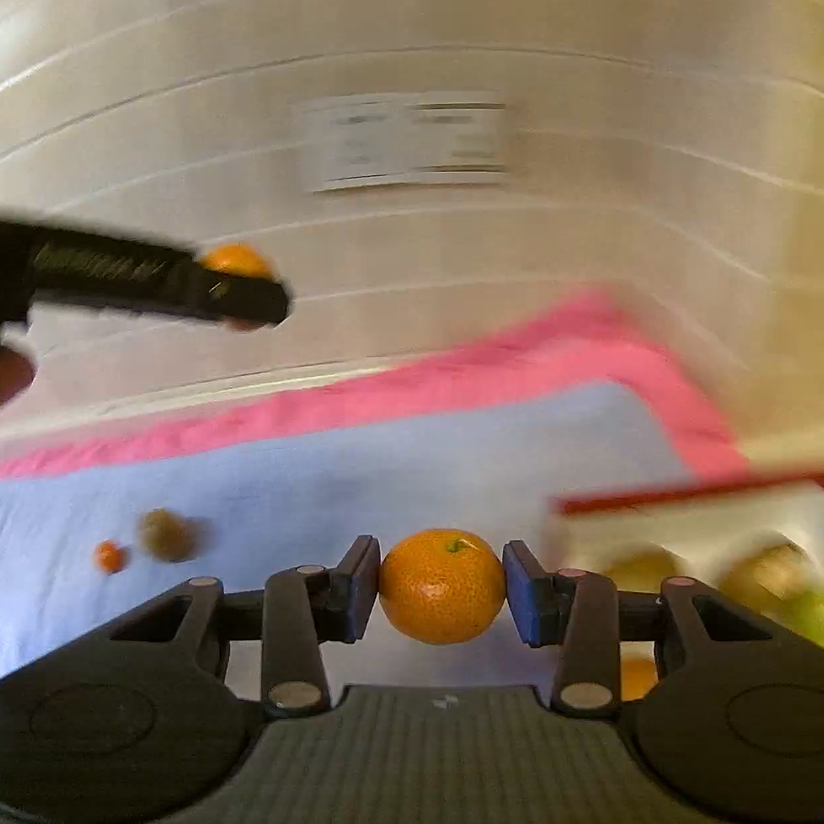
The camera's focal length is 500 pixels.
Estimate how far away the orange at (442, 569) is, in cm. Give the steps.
Actual span ≈ 3.0 cm
Edge pixels: (442, 529), (442, 645)
Apparent span = 645 - 529 = 116 px
Distance = focal length × actual span / apparent span = 500 × 3.0 / 116 = 12.9 cm
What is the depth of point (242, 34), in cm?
28.8
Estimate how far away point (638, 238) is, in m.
0.458
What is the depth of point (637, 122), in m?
0.386
